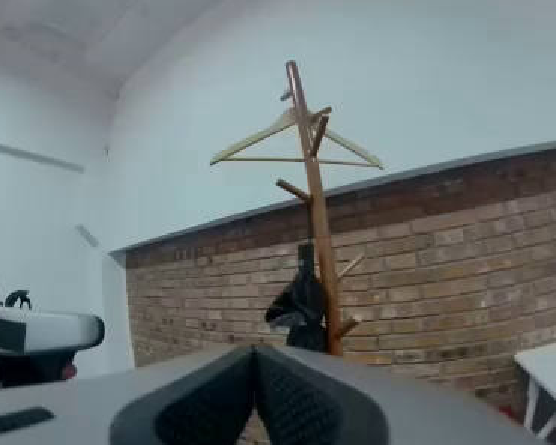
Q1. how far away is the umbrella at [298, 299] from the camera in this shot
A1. about 41.7 cm

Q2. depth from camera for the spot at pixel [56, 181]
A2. about 130.5 cm

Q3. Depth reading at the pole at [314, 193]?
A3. about 49.0 cm

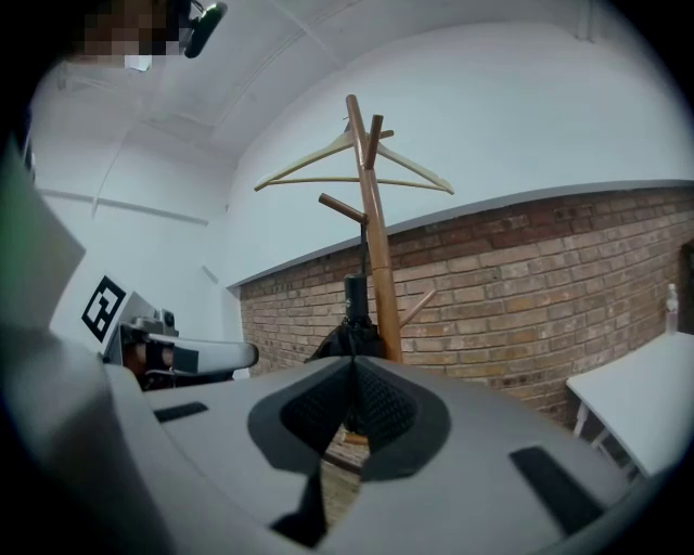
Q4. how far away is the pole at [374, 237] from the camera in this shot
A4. about 25.2 cm

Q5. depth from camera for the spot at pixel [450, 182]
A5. about 45.6 cm

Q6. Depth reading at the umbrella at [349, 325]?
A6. about 22.0 cm

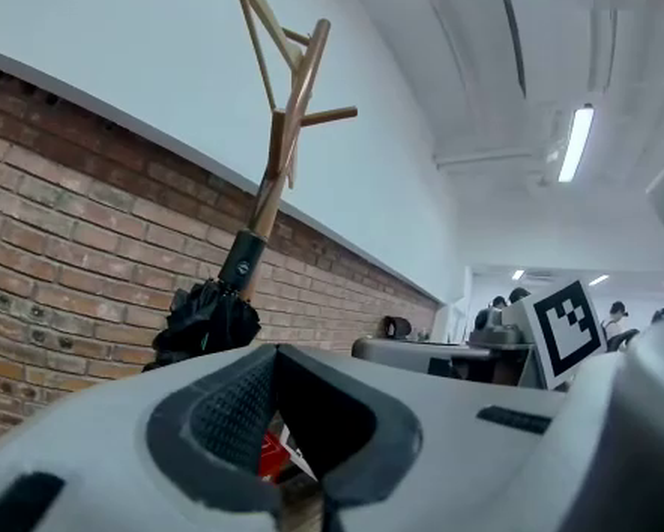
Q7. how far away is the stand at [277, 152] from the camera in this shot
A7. about 24.3 cm

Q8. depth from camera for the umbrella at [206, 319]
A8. about 18.4 cm

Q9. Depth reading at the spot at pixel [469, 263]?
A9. about 364.8 cm

